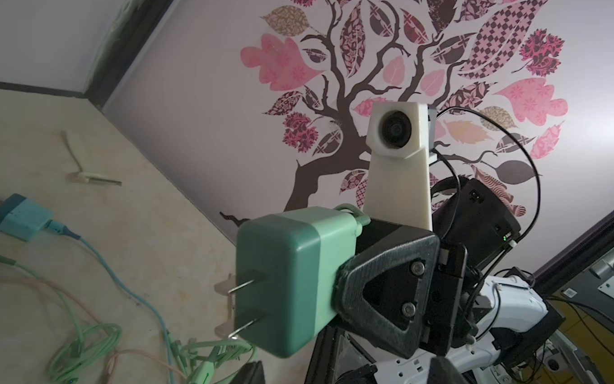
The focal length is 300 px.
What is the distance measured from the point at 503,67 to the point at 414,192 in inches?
22.99

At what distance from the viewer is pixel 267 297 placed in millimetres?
98

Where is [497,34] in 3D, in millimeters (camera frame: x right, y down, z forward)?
(392, -302, 588)

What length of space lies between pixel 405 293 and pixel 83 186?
572 mm

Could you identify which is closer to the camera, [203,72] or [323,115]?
[323,115]

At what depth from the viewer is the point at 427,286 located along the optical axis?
0.158 meters

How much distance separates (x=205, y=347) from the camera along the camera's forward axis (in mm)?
467

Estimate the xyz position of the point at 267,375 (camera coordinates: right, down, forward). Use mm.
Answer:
(-63, 293, 516)

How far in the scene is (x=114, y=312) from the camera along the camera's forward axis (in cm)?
42.6

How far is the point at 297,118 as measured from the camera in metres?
0.711

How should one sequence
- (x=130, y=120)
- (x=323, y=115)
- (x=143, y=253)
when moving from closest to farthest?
(x=143, y=253) → (x=323, y=115) → (x=130, y=120)

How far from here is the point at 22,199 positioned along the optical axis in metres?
0.428

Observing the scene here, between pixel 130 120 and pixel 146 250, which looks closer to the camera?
pixel 146 250

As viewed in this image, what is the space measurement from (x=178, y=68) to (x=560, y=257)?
0.965 m

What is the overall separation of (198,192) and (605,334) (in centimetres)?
93.4

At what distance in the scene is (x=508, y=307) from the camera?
0.332 m

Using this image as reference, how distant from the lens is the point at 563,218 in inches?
23.99

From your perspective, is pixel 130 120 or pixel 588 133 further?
pixel 130 120

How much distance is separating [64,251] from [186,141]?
0.386 m

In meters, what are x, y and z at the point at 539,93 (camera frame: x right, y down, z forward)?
(0.489, -0.193, 0.584)

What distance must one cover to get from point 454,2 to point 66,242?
77.0 centimetres

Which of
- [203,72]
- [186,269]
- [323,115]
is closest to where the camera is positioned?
[186,269]

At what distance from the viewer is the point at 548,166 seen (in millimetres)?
600
